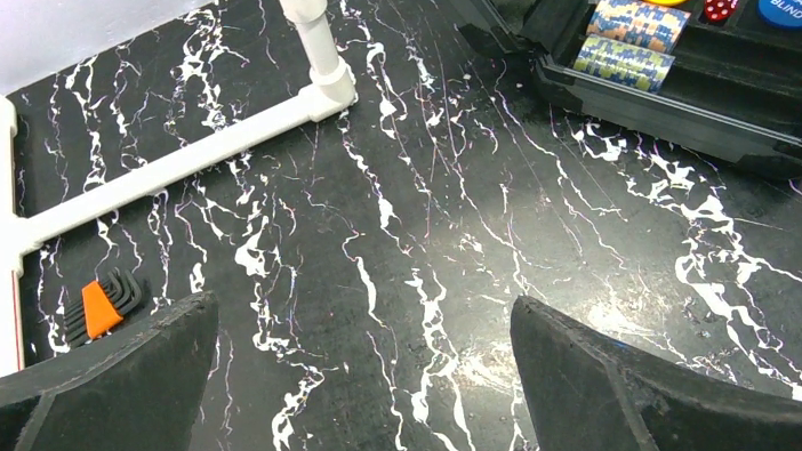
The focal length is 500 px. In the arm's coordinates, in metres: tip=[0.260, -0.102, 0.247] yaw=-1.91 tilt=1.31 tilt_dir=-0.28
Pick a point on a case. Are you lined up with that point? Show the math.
Case: at (758, 103)
Spot straight below the gripper: (432, 401)
Offset right in the picture: about 0.260 m
Offset up in the picture: about 0.208 m
Picture right, in the arm's axes = (cos(yaw), sin(yaw)) = (cos(-1.91), sin(-1.91)) = (-0.333, -0.943)
Picture up, in the arm's axes = (-sin(yaw), cos(yaw)) = (0.943, -0.333)
Move = offset right * picture right + offset up * picture up = 0.260 * (-0.333, -0.943) + 0.208 * (0.943, -0.333) = (0.110, -0.314) m
Goal = tip + move = (0.260, -0.102) + (0.110, -0.314) = (0.370, -0.416) m
Distance to move = sqrt(0.110^2 + (-0.314)^2) = 0.333 m
Lined up (within 0.02 m)? 0.333 >= 0.02, so no
